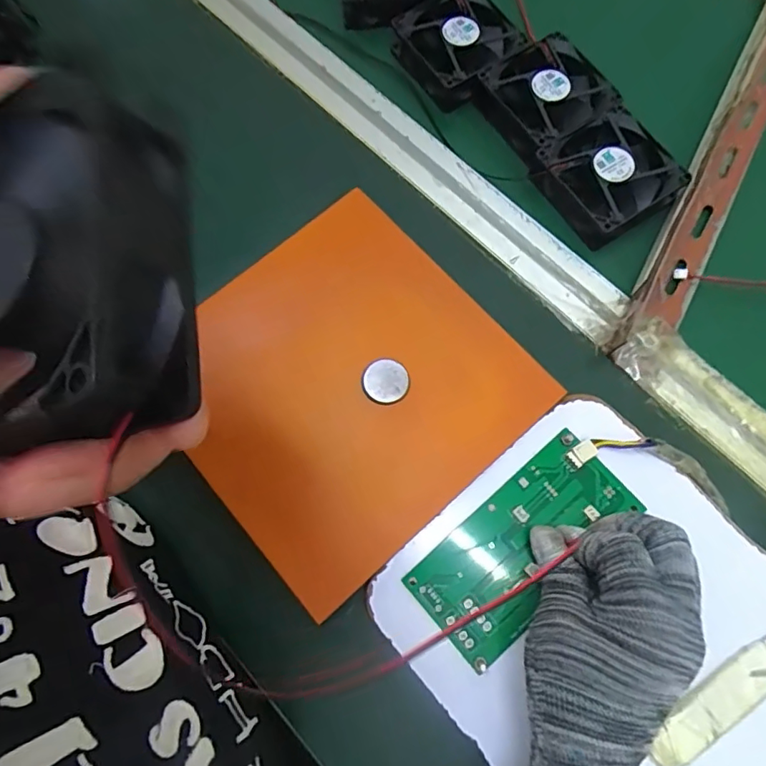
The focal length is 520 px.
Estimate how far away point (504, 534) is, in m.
0.300
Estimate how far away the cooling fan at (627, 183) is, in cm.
38.1
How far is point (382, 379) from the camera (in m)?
0.326
